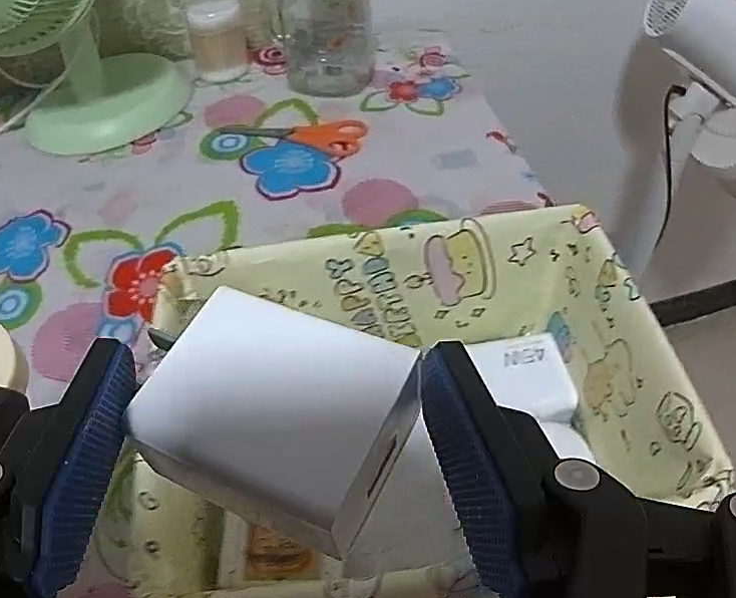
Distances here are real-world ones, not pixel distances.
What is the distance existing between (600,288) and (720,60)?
18.59 inches

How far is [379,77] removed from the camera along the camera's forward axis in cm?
56.0

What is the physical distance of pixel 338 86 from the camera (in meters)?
0.53

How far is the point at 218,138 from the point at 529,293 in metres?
0.32

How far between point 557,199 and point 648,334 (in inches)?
27.30

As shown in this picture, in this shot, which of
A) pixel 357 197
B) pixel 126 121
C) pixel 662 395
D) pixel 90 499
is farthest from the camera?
pixel 126 121

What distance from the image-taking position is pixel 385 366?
111 millimetres

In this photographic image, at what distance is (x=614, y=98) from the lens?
2.526ft

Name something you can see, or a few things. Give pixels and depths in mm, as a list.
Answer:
- yellow bin (635, 303): 233 mm
- white box (284, 418): 105 mm
- white block (529, 373): 288 mm

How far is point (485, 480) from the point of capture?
85 mm

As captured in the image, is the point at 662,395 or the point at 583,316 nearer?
the point at 662,395

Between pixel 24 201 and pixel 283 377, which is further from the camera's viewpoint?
pixel 24 201

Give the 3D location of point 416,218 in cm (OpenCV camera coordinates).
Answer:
(3.3, -5.4, 41.7)

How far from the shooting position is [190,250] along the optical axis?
1.321ft

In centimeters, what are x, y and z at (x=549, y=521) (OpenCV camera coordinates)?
(2.5, 3.0, 7.7)

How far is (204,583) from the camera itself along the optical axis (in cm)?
19.6

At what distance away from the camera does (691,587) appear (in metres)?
0.07

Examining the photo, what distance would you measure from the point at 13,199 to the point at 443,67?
1.371ft
